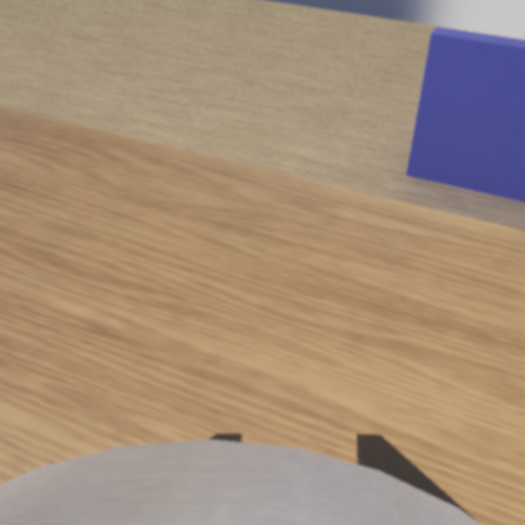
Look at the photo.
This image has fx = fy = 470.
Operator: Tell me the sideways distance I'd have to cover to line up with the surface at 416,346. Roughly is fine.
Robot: Centering the tool tip on the surface at 416,346 calls for a sideways translation of 3 inches right.
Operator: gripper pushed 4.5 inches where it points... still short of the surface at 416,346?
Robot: Yes
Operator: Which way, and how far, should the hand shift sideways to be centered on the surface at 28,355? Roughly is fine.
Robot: The off-center distance of the surface at 28,355 from the gripper centerline is 8 inches left.
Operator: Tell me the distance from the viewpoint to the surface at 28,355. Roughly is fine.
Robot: From the lens, the surface at 28,355 is about 13 inches away.
